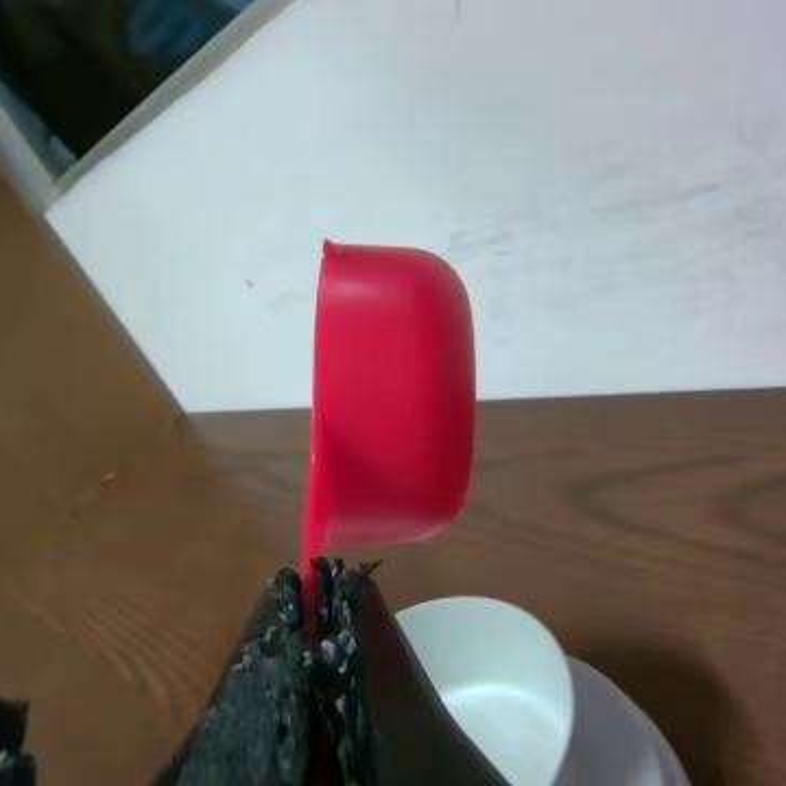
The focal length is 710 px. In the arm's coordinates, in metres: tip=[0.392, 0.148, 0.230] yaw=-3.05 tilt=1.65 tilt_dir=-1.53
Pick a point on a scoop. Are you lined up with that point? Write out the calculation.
Scoop: at (394, 335)
Going straight down, the gripper lands: below the image
Error right in the image ≈ 0.031 m
Error up in the image ≈ 0.017 m
Image right, in the arm's axes = (cos(yaw), sin(yaw)) = (cos(-3.05), sin(-3.05)) = (-0.996, -0.091)
Image up, in the arm's axes = (-sin(yaw), cos(yaw)) = (0.091, -0.996)
Move = error right × image right + error up × image up = 0.031 × (-0.996, -0.091) + 0.017 × (0.091, -0.996) = (-0.029, -0.020) m
Target = tip + move = (0.392, 0.148) + (-0.029, -0.020) = (0.363, 0.128) m
Distance to move = √((-0.029)² + (-0.020)²) = 0.035 m
Lined up (within 0.02 m)? 0.035 ≥ 0.02, so no
